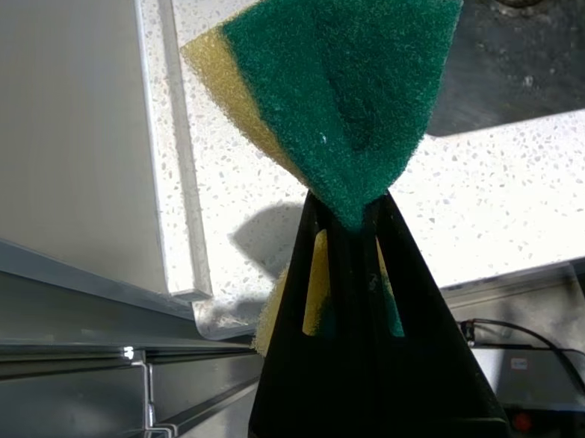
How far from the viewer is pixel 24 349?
20.1cm

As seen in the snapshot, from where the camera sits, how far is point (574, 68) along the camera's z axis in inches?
23.75

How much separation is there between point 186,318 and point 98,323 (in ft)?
0.260

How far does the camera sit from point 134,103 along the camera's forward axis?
28.7cm

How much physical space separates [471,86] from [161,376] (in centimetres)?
49.9

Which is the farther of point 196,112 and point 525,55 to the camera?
point 525,55

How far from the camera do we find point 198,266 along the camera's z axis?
290mm

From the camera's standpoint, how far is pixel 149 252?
27.1 cm

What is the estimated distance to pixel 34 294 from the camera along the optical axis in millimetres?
194

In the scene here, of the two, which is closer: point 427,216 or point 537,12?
point 427,216

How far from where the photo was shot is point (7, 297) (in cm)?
18.0

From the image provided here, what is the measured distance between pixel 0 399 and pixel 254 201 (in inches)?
7.01

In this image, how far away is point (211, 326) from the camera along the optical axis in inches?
11.93

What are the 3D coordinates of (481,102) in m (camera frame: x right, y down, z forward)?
(0.239, -0.147, 0.601)

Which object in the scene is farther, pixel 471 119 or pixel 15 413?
pixel 471 119

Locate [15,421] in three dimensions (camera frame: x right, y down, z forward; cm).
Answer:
(-10.8, 7.9, 19.4)

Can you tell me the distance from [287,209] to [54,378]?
0.530ft

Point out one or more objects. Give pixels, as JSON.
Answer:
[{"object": "soft sponge", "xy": [338, 88]}]
